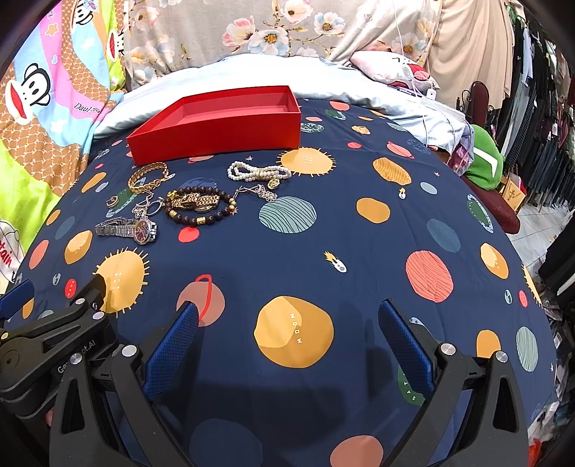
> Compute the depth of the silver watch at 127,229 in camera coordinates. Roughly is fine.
Approximately 173 millimetres.
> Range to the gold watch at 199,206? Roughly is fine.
Approximately 193 millimetres.
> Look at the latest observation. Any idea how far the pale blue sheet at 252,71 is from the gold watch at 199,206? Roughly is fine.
Approximately 838 millimetres.
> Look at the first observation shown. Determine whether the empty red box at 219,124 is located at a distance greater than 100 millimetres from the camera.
Yes.
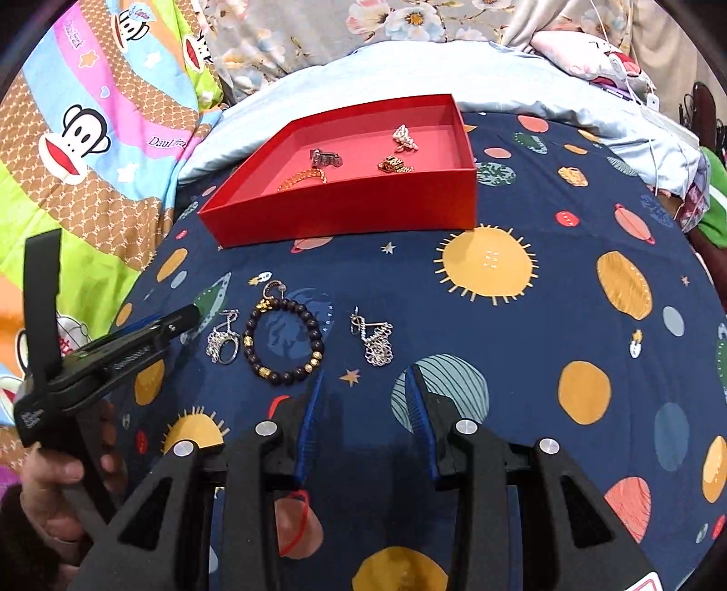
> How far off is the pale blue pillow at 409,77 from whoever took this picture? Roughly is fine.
Approximately 460 millimetres.
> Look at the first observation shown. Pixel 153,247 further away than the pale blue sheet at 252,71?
No.
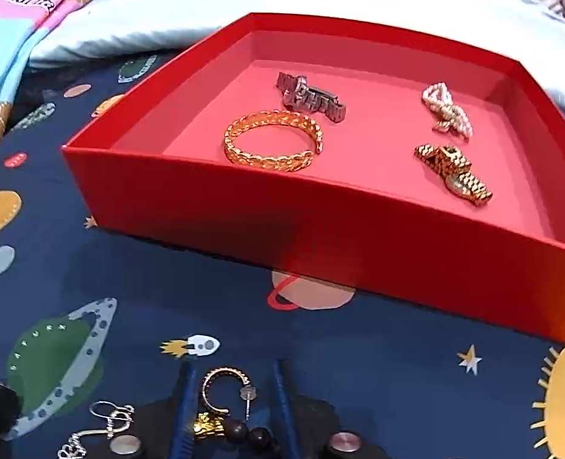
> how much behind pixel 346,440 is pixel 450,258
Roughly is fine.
Approximately 43 millimetres.
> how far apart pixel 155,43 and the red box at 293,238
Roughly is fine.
Approximately 306 millimetres.
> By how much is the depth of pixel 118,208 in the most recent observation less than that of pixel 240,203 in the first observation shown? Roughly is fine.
49 millimetres.
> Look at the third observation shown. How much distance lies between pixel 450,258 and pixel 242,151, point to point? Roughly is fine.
Approximately 123 millimetres.
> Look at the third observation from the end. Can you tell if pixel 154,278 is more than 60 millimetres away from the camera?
Yes.
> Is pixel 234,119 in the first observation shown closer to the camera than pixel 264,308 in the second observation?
No.
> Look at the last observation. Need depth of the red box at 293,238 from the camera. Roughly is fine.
Approximately 135 millimetres.
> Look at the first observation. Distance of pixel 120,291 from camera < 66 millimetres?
No.
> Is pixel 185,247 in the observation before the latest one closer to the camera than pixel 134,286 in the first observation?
No.
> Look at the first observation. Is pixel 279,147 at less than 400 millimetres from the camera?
Yes.
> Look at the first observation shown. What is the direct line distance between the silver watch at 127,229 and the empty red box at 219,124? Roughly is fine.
Approximately 159 millimetres.
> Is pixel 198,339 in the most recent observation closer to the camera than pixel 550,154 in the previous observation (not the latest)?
Yes.
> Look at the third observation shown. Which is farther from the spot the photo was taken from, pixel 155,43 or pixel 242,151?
Pixel 155,43.
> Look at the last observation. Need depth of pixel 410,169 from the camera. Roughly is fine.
Approximately 206 millimetres.
